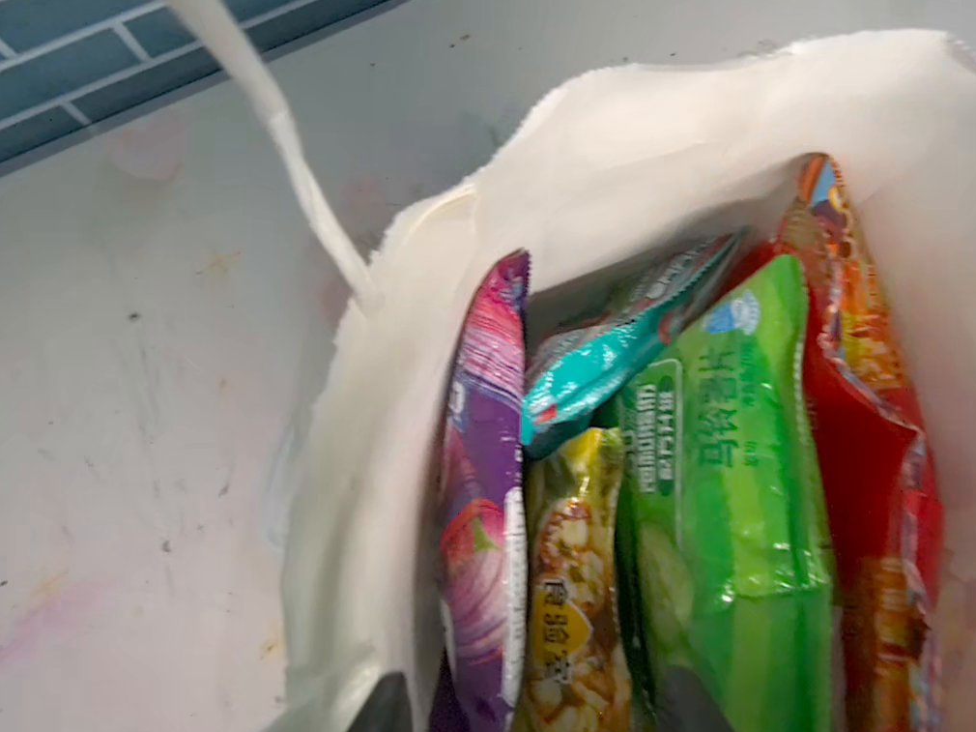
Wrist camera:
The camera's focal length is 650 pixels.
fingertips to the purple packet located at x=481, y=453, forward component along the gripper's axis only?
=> 11.7 centimeters.
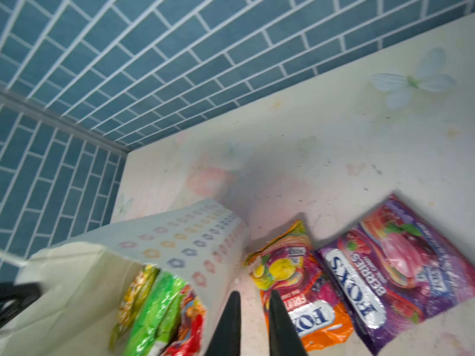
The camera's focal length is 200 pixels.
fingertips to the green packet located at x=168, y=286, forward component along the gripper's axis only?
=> 10.2 centimeters.
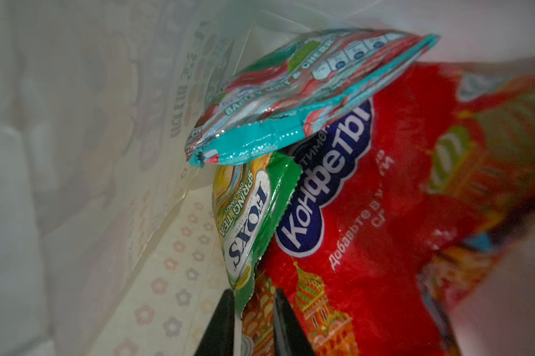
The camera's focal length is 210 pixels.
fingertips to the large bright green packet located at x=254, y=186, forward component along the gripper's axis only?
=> 6.1 centimeters.
